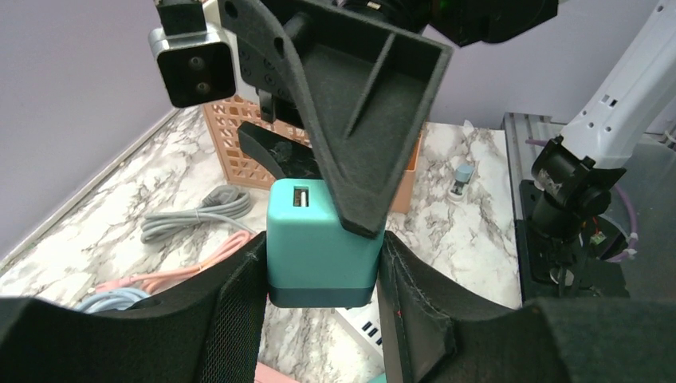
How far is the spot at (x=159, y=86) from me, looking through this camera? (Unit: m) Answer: 0.777 metres
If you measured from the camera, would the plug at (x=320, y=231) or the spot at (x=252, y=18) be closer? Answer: the plug at (x=320, y=231)
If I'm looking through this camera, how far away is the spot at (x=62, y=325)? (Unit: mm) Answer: 38 millimetres
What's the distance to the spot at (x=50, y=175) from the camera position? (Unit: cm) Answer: 57.6 centimetres
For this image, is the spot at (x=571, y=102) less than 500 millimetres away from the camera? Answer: no
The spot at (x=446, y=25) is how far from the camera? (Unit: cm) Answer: 23.9 centimetres
